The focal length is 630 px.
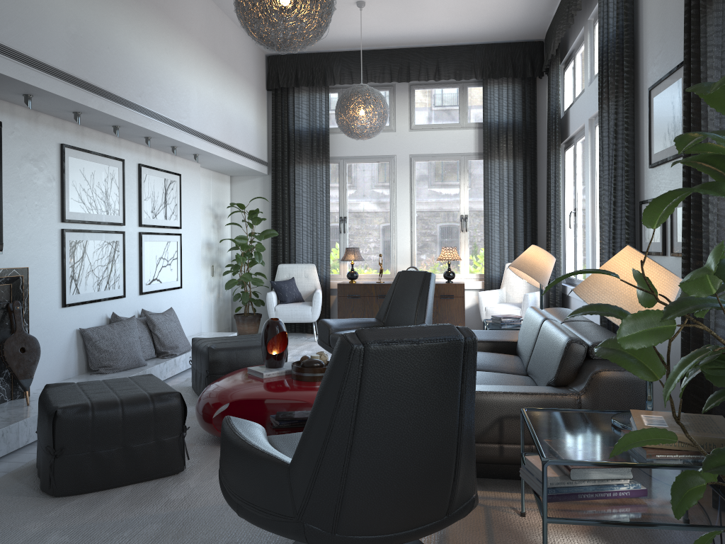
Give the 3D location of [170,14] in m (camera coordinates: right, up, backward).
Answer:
(-1.51, 1.83, -4.95)

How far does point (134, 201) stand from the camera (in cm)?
513

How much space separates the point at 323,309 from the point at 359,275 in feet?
1.93

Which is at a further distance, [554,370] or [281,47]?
[281,47]

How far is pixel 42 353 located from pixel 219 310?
3312 mm

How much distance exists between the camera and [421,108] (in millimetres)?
7336

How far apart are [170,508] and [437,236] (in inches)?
206

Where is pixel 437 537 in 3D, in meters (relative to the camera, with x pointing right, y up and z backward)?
(0.26, -1.02, -2.20)

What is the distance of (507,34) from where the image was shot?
268 inches

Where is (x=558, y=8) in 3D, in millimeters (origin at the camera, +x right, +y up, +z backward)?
(1853, 2252, -5940)

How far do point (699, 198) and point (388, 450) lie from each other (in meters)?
1.91

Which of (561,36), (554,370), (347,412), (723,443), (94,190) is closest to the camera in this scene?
(347,412)

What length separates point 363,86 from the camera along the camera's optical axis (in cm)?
577

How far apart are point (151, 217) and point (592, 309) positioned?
461 centimetres

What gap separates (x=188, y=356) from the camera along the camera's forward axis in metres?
5.23

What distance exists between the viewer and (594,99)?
16.7 ft

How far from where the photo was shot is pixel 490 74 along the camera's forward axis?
277 inches

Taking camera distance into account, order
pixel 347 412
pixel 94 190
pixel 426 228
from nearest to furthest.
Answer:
1. pixel 347 412
2. pixel 94 190
3. pixel 426 228

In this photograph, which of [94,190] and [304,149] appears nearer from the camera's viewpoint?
[94,190]

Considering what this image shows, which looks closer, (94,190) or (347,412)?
(347,412)

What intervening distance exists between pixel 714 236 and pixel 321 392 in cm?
181

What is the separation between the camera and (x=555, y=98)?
639cm

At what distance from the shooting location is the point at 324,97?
7.38m
